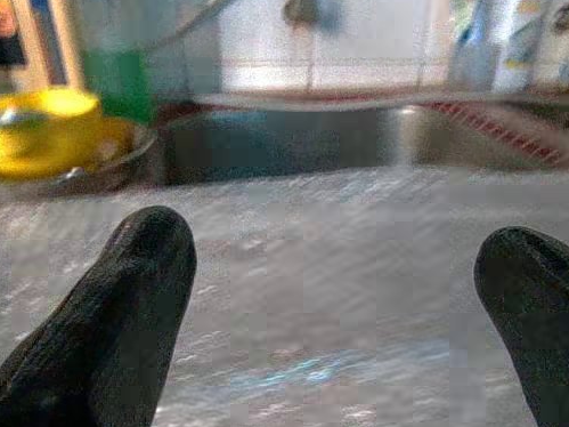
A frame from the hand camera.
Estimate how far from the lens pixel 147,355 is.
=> Roughly 0.077m from the viewpoint.
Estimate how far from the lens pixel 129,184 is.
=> Roughly 0.385m from the viewpoint.
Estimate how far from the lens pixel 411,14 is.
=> Roughly 0.709m from the viewpoint.
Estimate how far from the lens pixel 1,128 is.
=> Roughly 0.311m from the viewpoint.
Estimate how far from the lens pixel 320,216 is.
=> Roughly 0.295m from the viewpoint.
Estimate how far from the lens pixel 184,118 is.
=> Roughly 0.612m from the viewpoint.
